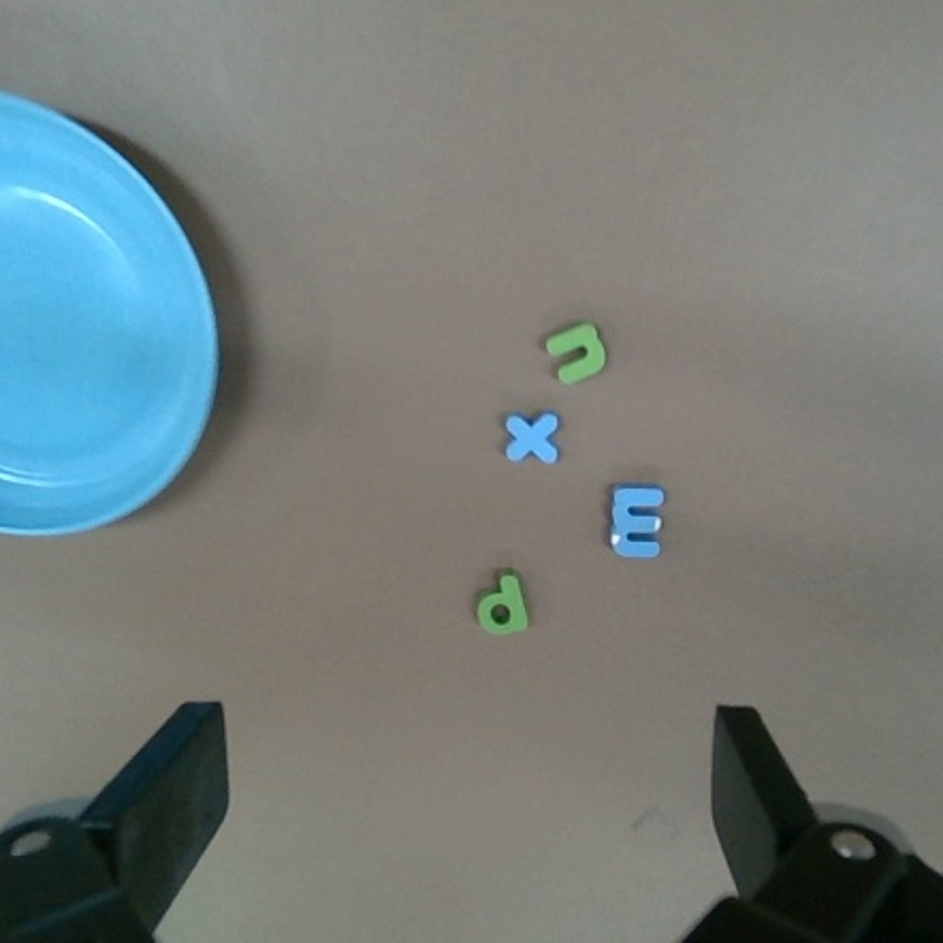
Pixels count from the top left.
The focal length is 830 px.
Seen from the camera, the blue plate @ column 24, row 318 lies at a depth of 0.384 metres.
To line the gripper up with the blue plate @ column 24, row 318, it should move 0.222 metres to the left and 0.099 metres up.
